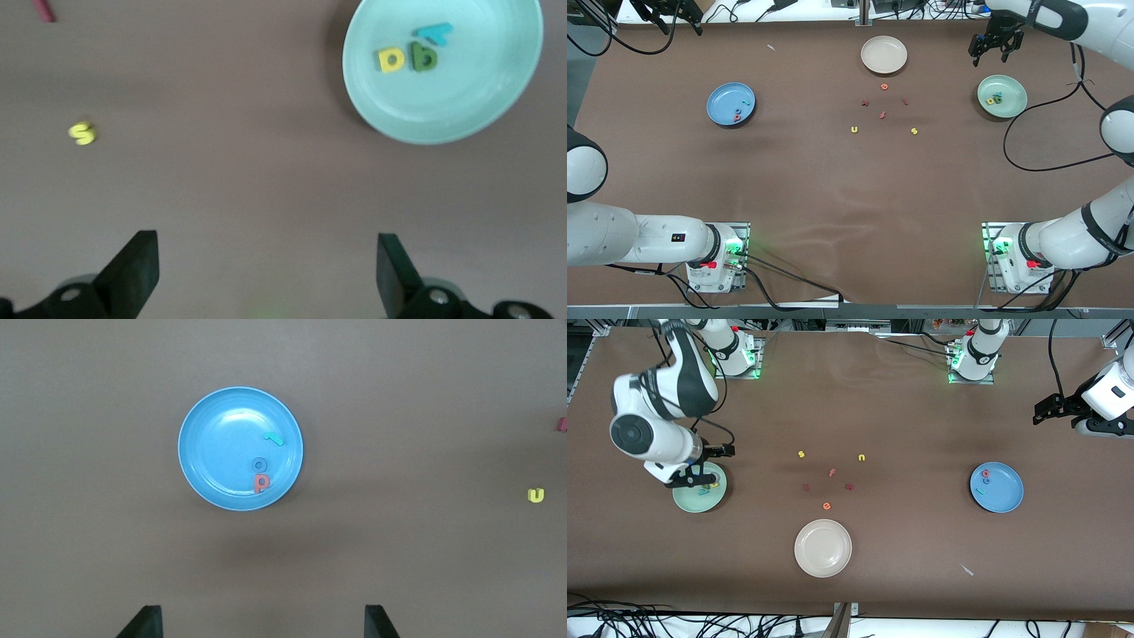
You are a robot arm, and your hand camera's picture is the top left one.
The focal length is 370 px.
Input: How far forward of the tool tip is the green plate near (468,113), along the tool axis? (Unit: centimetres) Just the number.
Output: 24.9
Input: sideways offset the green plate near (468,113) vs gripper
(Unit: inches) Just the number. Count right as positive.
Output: 8.0
